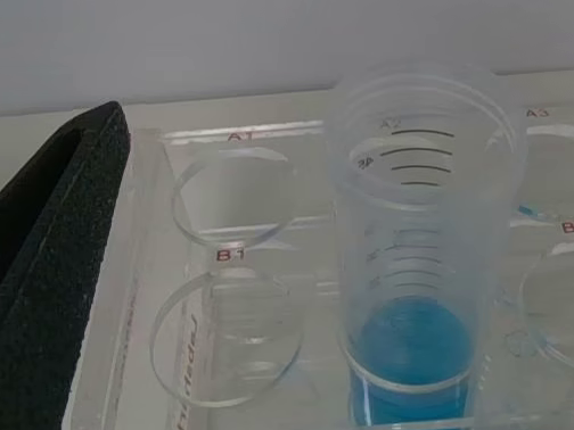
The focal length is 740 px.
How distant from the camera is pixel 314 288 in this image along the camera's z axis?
0.24m

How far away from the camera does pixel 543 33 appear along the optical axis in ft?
0.94

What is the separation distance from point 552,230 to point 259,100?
13.7 centimetres

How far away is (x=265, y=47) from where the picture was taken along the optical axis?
0.30 m

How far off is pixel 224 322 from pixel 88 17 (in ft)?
0.44

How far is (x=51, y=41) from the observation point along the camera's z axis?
0.30m

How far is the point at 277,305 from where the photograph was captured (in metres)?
0.24

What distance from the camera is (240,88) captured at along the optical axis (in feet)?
1.04

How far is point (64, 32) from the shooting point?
295 millimetres

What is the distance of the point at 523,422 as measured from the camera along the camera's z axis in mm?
208

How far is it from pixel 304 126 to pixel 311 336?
0.09 meters

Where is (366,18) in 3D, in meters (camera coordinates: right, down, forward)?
(0.032, -0.078, 0.286)

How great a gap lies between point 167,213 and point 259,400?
0.267 ft

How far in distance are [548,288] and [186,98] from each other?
174mm

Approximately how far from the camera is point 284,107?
0.31m

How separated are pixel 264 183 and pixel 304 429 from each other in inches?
3.66

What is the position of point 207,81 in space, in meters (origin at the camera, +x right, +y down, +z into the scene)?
(-0.033, -0.057, 0.313)

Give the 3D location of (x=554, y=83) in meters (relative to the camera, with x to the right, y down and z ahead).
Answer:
(0.111, -0.054, 0.292)
